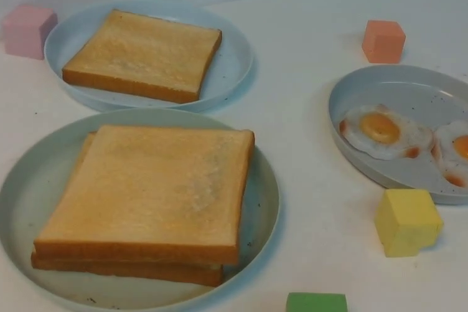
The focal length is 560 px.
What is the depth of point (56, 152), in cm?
41.9
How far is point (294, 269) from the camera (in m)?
0.38
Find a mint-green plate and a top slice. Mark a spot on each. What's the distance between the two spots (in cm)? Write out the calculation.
Mint-green plate: at (86, 292), depth ≈ 33.9 cm
Top slice: at (144, 57), depth ≈ 52.1 cm
Gap across the image ≈ 15.4 cm
Depth gap = 52.1 - 33.9 = 18.2 cm
Distance = √(gap across the image² + depth gap²) = √(15.4² + 18.2²) = 23.8 cm
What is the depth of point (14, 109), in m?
0.46
